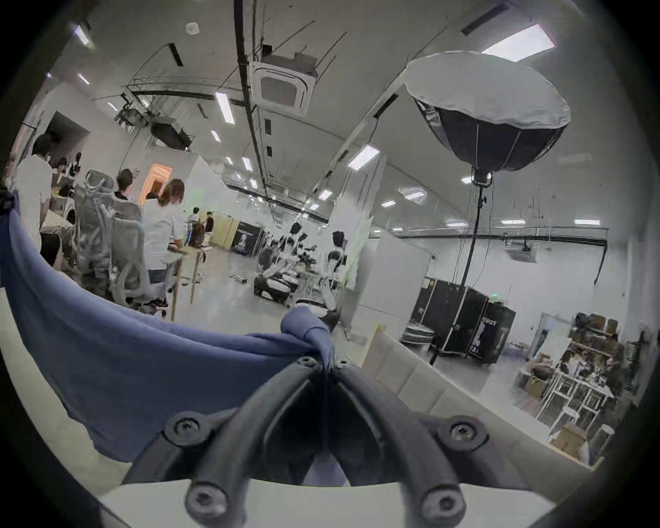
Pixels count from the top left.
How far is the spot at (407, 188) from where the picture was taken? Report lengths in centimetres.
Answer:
664.6 cm.
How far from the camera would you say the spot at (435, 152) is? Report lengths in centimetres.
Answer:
439.6 cm.
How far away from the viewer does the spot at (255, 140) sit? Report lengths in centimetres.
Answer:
477.6 cm.
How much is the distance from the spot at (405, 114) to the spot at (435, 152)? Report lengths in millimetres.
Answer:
1502 mm.
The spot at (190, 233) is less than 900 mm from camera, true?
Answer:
Nope.
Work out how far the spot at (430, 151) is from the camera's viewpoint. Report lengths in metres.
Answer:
4.455 m.
